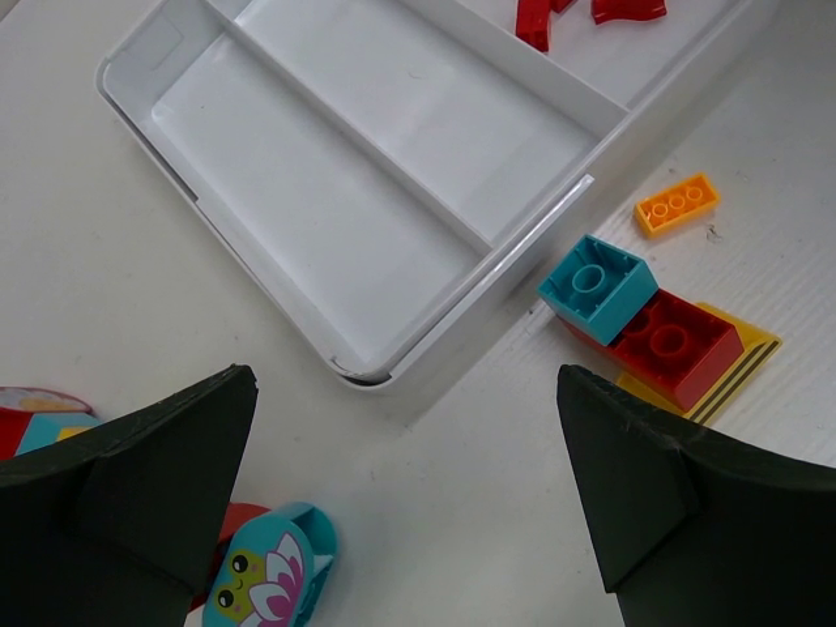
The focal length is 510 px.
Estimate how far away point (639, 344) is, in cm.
19.6
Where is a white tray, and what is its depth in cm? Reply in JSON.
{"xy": [384, 156], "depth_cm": 26.1}
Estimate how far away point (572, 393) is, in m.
0.137
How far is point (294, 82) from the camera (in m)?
0.295
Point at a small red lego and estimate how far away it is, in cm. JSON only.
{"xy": [536, 33], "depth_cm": 25.0}
